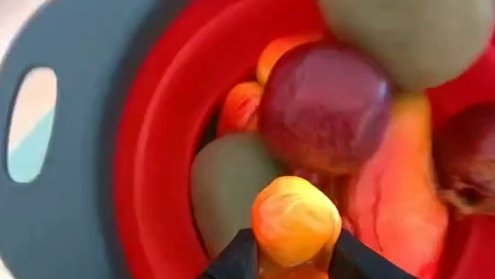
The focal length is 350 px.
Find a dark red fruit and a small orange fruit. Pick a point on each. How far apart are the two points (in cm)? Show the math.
Dark red fruit: at (325, 106), depth ≈ 10.5 cm
Small orange fruit: at (294, 220), depth ≈ 9.8 cm
Difference across the image ≈ 3.5 cm
Depth difference = 10.5 - 9.8 = 0.7 cm
Total distance = sqrt(difference across the image^2 + depth difference^2) = sqrt(3.5^2 + 0.7^2) = 3.6 cm
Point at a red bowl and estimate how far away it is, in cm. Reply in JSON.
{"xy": [159, 157], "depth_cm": 13.3}
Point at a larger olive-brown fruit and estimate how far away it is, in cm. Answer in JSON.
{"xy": [409, 28], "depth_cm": 10.7}
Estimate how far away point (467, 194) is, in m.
0.134
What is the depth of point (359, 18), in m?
0.109
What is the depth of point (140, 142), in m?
0.124
